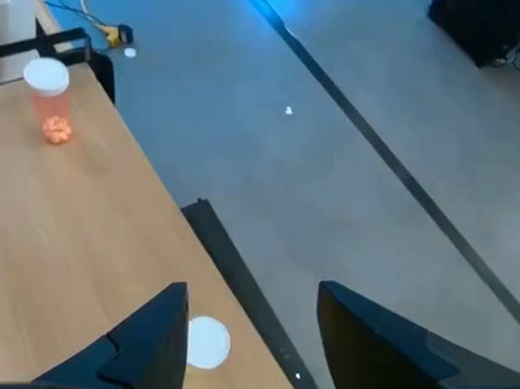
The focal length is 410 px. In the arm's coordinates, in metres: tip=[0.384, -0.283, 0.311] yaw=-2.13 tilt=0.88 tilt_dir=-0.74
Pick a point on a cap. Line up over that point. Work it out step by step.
Cap: at (44, 70)
Where the gripper would land: (194, 367)
Gap right in the picture ≈ -0.103 m
Gap up in the picture ≈ 0.176 m
Picture right, in the arm's axes = (cos(yaw), sin(yaw)) = (cos(-2.13), sin(-2.13)) = (-0.531, -0.848)
Picture up, in the arm's axes = (-sin(yaw), cos(yaw)) = (0.848, -0.531)
Move = gap right * picture right + gap up * picture up = -0.103 * (-0.531, -0.848) + 0.176 * (0.848, -0.531) = (0.204, -0.006) m
New position = tip + move = (0.384, -0.283) + (0.204, -0.006) = (0.588, -0.289) m
Length of the move = sqrt(0.204^2 + (-0.006)^2) = 0.204 m
Lined up before moving (within 0.02 m)? 0.204 >= 0.02, so no
